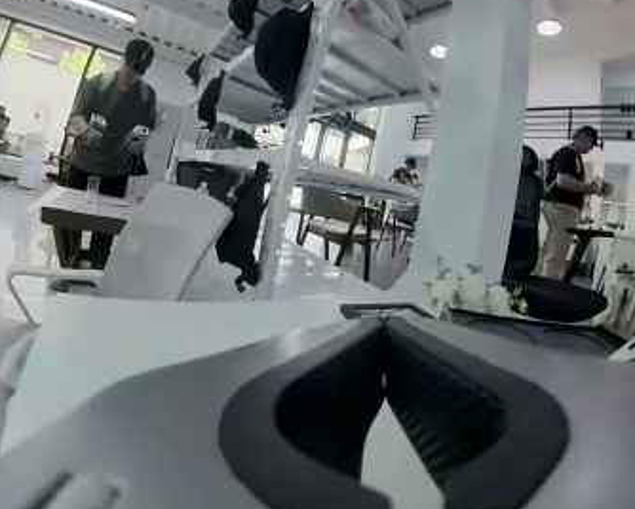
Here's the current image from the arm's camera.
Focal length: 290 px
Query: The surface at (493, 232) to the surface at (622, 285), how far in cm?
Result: 241
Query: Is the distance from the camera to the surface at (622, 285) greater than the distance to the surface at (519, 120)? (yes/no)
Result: yes
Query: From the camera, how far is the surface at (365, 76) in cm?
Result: 99
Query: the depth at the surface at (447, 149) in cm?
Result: 75
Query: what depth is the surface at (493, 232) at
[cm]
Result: 73
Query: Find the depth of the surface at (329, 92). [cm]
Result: 127
